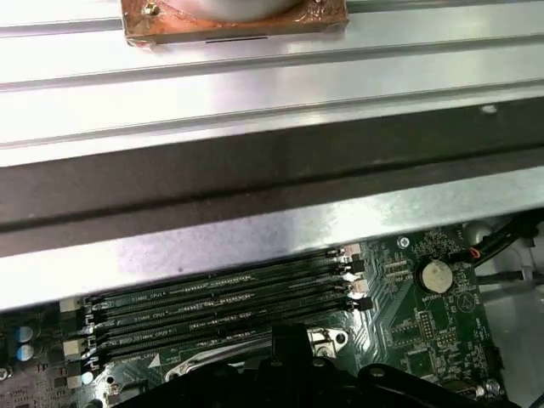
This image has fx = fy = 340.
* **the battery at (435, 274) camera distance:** 202 mm.
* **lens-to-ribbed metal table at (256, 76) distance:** 236 mm.
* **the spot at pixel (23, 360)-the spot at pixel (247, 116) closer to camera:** The spot at pixel (23, 360).
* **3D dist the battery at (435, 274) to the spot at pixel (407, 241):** 25 mm.
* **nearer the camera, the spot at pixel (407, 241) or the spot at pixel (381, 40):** The spot at pixel (407, 241).
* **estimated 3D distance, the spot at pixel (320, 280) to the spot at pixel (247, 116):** 118 mm.
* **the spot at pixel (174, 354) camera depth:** 180 mm.
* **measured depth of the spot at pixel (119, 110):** 217 mm.
